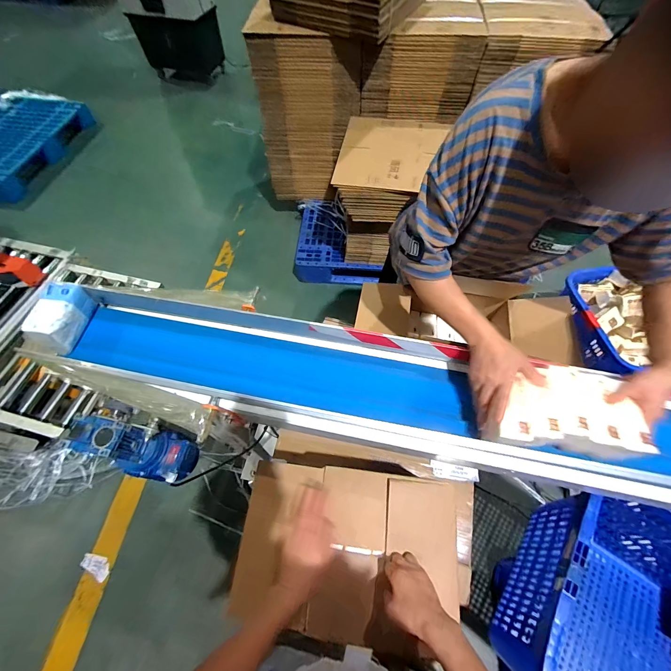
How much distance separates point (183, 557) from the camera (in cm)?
111.0

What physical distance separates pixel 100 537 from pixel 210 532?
15.35 inches

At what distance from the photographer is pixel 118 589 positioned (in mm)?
1044

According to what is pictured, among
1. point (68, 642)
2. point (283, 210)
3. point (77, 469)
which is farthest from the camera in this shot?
point (283, 210)

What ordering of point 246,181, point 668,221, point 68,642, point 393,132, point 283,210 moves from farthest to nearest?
point 246,181, point 283,210, point 393,132, point 68,642, point 668,221

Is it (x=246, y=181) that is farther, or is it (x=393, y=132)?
(x=246, y=181)

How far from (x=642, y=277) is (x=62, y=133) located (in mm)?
2890

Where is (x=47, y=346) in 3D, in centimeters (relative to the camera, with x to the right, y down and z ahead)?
(-55.8, 2.1, 60.4)

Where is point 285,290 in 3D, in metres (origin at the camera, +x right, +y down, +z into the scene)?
(-0.294, -0.266, 1.829)

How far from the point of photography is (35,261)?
3.679ft

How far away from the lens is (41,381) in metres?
0.961

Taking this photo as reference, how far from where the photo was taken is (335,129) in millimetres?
1497

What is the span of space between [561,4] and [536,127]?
1524 millimetres

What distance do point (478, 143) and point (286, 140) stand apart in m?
1.395

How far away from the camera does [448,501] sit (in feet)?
1.929

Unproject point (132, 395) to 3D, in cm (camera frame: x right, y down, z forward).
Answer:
(-40.6, 12.1, 62.4)

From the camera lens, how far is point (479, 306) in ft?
3.415

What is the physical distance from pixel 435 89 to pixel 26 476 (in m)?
2.207

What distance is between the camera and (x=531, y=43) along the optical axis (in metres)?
1.211

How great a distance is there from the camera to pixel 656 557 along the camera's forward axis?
2.562 feet

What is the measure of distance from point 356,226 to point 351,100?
549 mm

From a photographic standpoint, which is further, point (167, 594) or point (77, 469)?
point (77, 469)

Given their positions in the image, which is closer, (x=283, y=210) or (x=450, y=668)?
(x=450, y=668)
